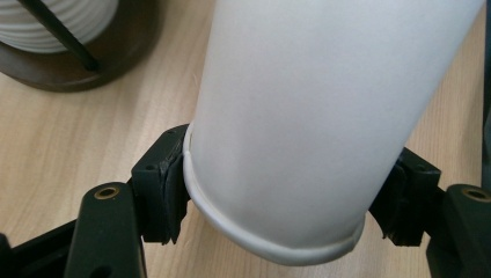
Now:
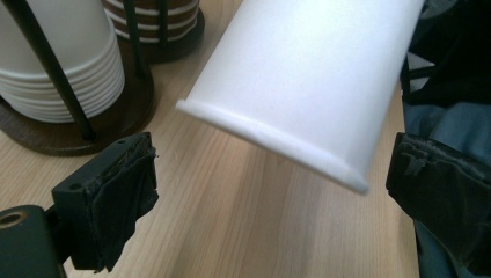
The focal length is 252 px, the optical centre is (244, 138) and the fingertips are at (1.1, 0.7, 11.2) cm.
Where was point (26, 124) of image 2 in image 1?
[17, 58]
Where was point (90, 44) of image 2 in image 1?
out of view
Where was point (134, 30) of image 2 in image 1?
out of view
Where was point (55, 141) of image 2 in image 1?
[55, 76]
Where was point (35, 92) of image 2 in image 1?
[5, 13]
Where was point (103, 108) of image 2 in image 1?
[99, 28]
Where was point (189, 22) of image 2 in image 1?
out of view
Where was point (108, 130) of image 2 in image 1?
[111, 55]
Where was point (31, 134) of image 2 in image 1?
[28, 70]
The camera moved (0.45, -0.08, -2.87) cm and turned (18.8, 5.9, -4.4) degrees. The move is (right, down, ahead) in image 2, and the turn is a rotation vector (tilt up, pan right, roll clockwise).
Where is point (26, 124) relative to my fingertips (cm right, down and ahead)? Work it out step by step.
Match in image 1: (17, 58)
Lens distortion: small
With the camera's turn undone = (17, 58) rotated by (-18.8, -5.9, 4.4) degrees = (-14, 121)
Disparity in x = -14 - 26 = -40 px
Pixels from centre = -14 - 244 = -258 px
Depth = (focal length · move right - pixels from centre · move ahead) / disparity = (252 · 0.45 - (-258) · (-2.87)) / (-40) = (113.4 - 740.46) / (-40) = -627.06 / (-40) = 15.7 cm
Right of the camera ≈ -13.8 cm
Down from the camera ≈ -0.9 cm
Offset = (right, down, depth) - fingertips = (-13.8, -0.9, 15.7) - (1.1, 0.7, 11.2) = (-14.9, -1.6, 4.5) cm
Between the fingers? no
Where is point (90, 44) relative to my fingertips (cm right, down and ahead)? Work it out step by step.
Match in image 1: out of view, so can't triangulate
Estimated depth ≈ 14.0 cm
Right of the camera = (x - centre x) · depth / focal length = (90 - 244) · 14.0 / 252 = -8.6 cm
Down from the camera = (y - centre y) · depth / focal length = (44 - 138) · 14.0 / 252 = -5.2 cm
Offset = (right, down, depth) - fingertips = (-8.6, -5.2, 14.0) - (1.1, 0.7, 11.2) = (-9.7, -5.9, 2.8) cm
Between the fingers? no
